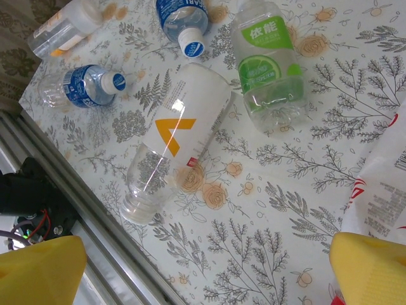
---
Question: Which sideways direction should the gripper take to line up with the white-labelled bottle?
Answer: left

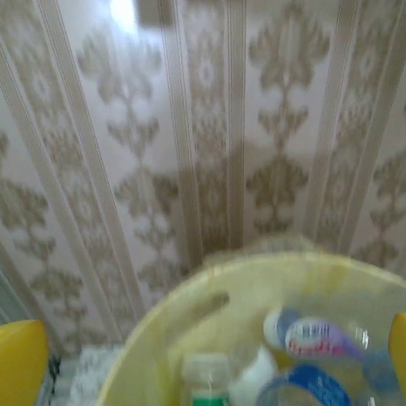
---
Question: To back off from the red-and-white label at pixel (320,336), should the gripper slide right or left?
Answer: left

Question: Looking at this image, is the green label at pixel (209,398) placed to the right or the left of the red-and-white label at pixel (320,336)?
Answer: left

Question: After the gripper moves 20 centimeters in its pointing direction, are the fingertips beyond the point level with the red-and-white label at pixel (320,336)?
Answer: Yes.

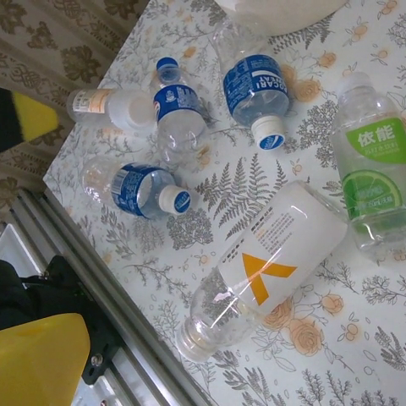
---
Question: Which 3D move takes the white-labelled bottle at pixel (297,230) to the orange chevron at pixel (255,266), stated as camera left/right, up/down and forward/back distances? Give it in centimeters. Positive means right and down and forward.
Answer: -3.2, 2.9, 0.8

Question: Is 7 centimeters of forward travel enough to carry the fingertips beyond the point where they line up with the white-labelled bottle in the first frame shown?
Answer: No.

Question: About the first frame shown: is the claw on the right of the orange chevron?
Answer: Yes.

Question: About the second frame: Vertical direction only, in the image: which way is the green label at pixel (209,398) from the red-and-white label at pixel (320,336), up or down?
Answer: down

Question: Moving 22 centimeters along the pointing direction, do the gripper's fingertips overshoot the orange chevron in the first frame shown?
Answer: Yes.

